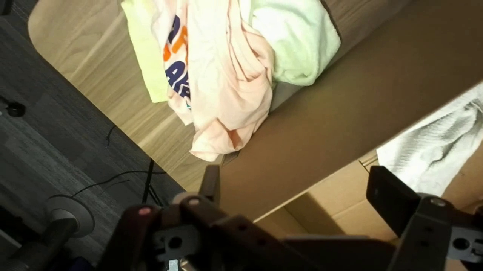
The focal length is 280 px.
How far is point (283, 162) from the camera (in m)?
0.293
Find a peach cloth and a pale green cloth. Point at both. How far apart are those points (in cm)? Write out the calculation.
Peach cloth: pixel (230, 53), depth ≈ 38.6 cm
Pale green cloth: pixel (153, 62), depth ≈ 45.9 cm
Gap across the image ≈ 13.2 cm
Depth gap = 45.9 − 38.6 = 7.3 cm
Total distance = √(gap across the image² + depth gap²) = √(13.2² + 7.3²) = 15.1 cm
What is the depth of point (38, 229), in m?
1.824
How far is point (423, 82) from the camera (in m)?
0.214
